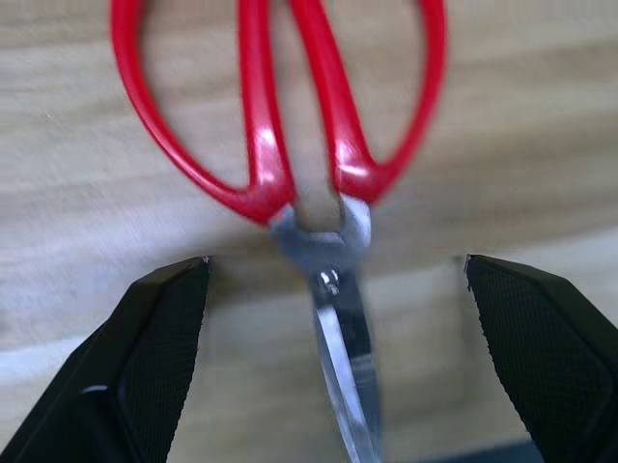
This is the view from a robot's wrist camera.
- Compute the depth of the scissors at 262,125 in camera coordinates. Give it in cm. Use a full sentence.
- The estimated depth of the scissors at 262,125 from the camera is 9.0 cm.
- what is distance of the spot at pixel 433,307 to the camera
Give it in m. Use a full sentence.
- From the viewpoint of this photo, the spot at pixel 433,307 is 0.107 m away.
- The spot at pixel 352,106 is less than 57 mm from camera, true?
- No.
